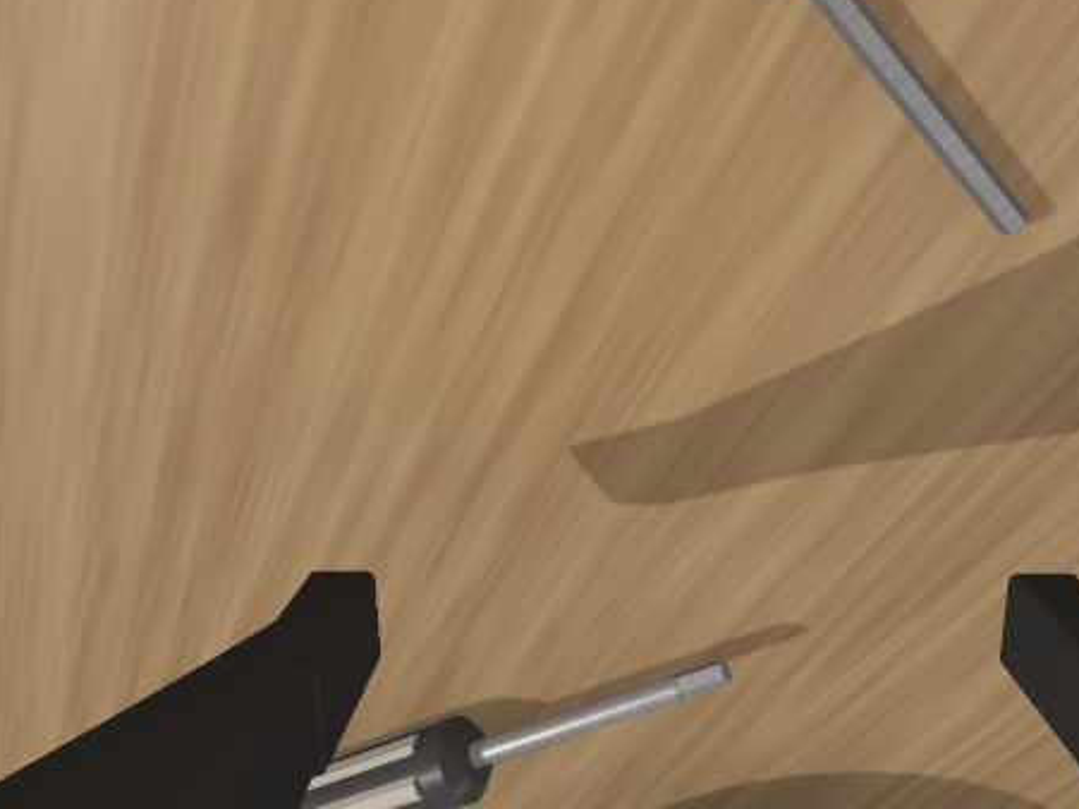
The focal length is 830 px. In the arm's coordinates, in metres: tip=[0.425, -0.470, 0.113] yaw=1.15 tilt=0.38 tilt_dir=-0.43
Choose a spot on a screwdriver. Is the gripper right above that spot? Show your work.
Screwdriver: pixel (465, 757)
Spot straight below the gripper: (677, 484)
Gap right in the picture ≈ -0.043 m
Gap up in the picture ≈ -0.068 m
Picture right, in the arm's axes = (cos(yaw), sin(yaw)) = (cos(1.15), sin(1.15)) = (0.408, 0.913)
Picture up, in the arm's axes = (-sin(yaw), cos(yaw)) = (-0.913, 0.408)
Move = gap right * picture right + gap up * picture up = -0.043 * (0.408, 0.913) + (-0.068) * (-0.913, 0.408) = (0.045, -0.067) m
Goal = tip + move = (0.425, -0.470) + (0.045, -0.067) = (0.470, -0.537) m
Length of the move = sqrt(0.045^2 + (-0.067)^2) = 0.081 m
Lined up (within 0.02 m)? 0.081 >= 0.02, so no
